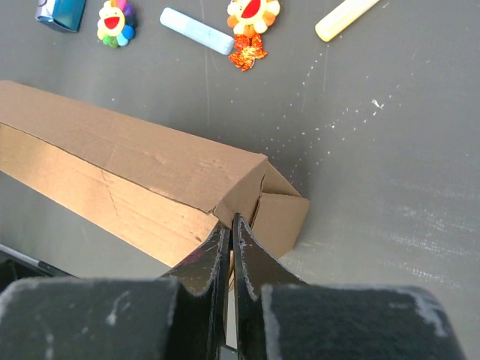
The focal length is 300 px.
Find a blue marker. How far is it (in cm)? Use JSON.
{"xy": [219, 41], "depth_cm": 36.9}
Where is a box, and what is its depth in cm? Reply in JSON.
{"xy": [154, 184], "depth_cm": 16.5}
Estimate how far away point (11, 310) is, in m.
0.032
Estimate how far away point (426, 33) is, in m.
0.294
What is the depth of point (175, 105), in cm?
40.6
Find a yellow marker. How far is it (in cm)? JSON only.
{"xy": [349, 10], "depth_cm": 31.2}
